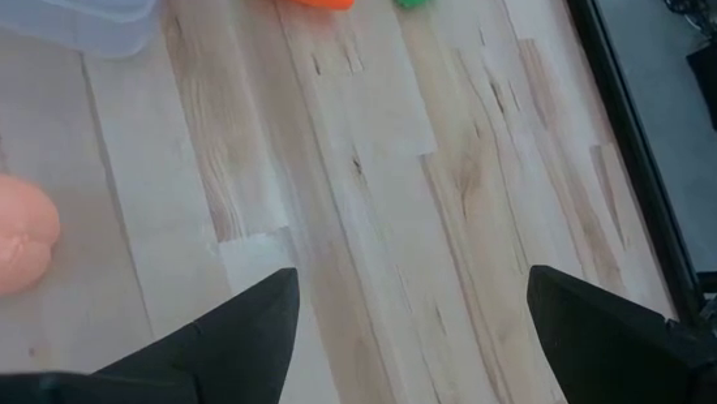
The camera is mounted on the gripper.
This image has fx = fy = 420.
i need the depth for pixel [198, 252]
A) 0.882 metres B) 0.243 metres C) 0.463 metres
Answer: B)
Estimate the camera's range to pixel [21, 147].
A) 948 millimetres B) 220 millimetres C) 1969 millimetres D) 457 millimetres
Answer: B)
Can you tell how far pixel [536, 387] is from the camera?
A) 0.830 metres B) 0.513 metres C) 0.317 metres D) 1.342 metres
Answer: C)
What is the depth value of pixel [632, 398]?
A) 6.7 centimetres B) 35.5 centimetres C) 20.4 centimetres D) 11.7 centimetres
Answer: A)
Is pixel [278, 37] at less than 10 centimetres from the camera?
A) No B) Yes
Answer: A)
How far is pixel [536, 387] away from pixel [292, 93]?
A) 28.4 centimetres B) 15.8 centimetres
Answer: A)
